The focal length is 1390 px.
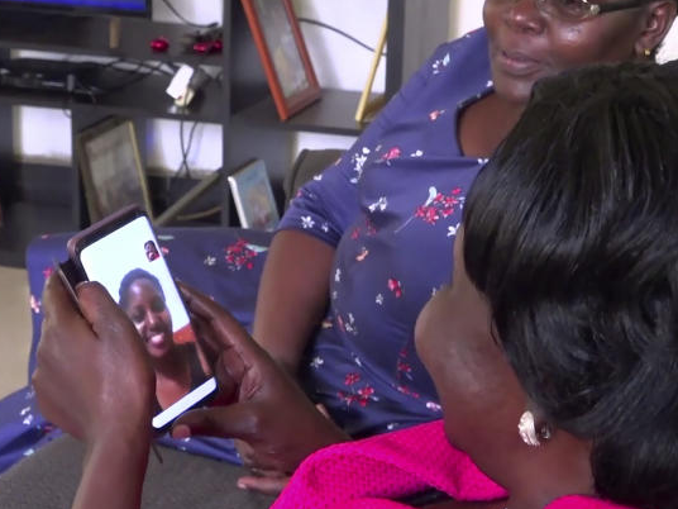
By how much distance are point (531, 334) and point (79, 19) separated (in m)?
2.91

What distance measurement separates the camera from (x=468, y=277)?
83 centimetres

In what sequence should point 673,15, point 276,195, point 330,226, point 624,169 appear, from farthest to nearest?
point 276,195 > point 330,226 > point 673,15 > point 624,169

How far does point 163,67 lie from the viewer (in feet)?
11.6

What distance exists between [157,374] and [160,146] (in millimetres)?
2365

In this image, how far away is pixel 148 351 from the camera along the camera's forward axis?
1.24m

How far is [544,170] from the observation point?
0.73 m

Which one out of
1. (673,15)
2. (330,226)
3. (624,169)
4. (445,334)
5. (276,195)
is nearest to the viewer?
(624,169)

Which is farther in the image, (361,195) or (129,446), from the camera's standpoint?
(361,195)

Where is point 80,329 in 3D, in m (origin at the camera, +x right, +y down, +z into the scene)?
(-0.20, 0.06, 1.09)

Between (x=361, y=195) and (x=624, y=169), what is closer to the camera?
(x=624, y=169)

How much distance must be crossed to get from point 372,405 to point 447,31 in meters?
1.86

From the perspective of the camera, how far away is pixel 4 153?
3.70 m

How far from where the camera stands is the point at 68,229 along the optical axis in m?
3.59

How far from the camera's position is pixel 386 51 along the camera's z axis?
10.2ft

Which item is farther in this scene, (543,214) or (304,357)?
(304,357)

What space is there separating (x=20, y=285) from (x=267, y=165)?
2.15 ft

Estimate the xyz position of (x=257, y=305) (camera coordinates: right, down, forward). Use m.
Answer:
(-0.10, 0.06, 1.75)

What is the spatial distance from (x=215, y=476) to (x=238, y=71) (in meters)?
1.74

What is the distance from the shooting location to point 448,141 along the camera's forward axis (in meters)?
1.55

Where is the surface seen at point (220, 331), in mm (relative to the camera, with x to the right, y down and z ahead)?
(-119, 77, 1401)

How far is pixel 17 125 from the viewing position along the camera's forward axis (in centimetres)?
370

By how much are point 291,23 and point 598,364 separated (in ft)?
8.53
